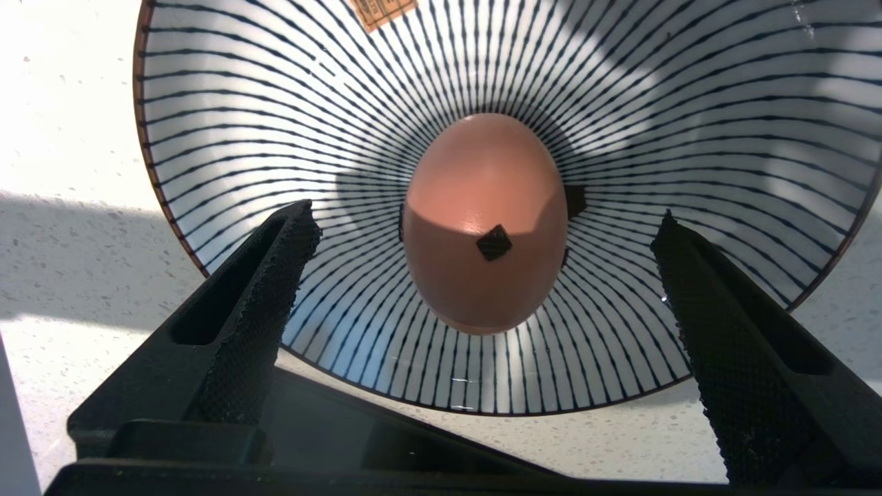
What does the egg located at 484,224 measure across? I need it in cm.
4.2 cm wide.
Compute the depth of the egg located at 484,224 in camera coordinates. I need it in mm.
Around 103 mm.
